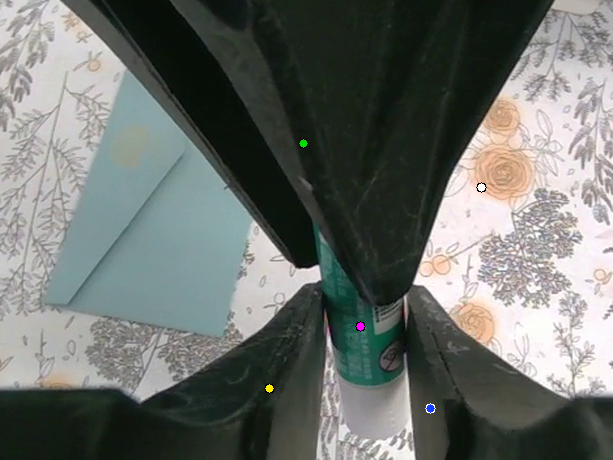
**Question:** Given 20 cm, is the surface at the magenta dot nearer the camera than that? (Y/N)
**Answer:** Y

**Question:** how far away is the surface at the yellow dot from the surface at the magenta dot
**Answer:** 5.3 cm

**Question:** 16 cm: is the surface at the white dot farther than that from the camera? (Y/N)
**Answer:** Y

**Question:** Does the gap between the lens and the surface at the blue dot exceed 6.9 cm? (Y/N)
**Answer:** Y

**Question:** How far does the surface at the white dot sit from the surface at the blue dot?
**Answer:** 29.7 cm

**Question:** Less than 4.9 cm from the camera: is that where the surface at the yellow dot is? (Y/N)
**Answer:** N

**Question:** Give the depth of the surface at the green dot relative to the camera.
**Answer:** 8.3 cm

